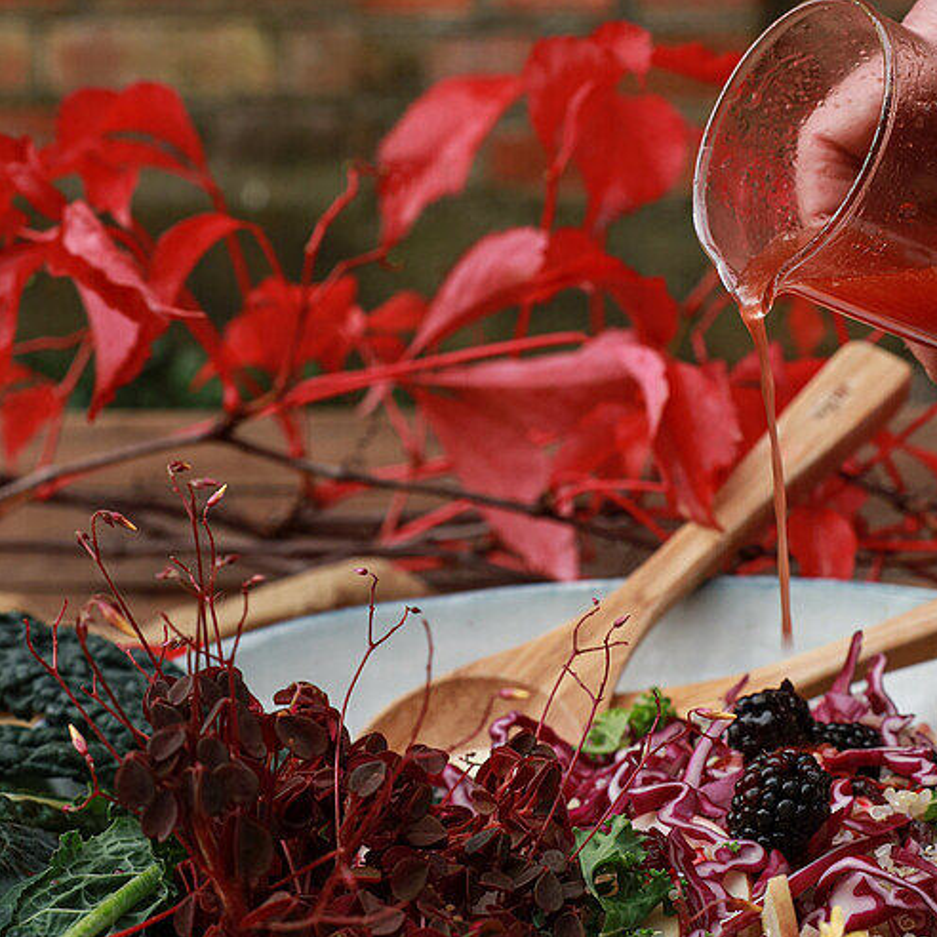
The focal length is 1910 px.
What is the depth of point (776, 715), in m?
0.84
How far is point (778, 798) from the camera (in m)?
0.76
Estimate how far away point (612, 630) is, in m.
1.07
